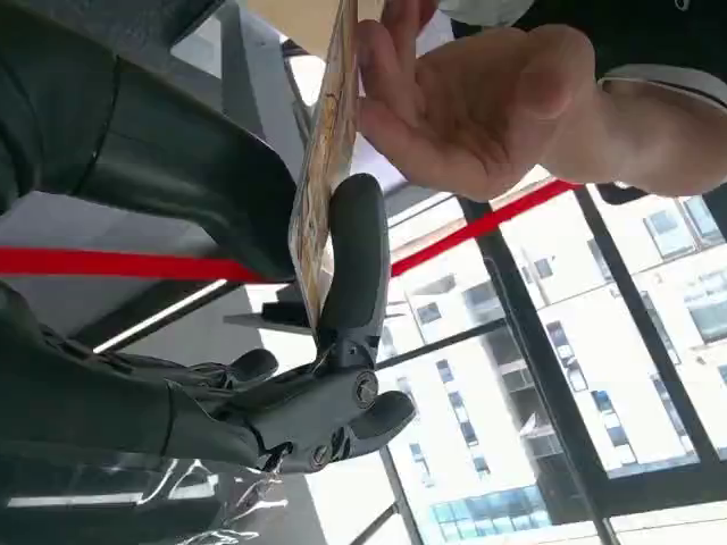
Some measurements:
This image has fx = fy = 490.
How far away from the viewer does the surface at (x=267, y=120) sit?

1.43 m.

How far away from the viewer does the surface at (x=230, y=349) sit?

3.53 m.

How far away from the viewer does the surface at (x=244, y=42) sit?

1.45 m.

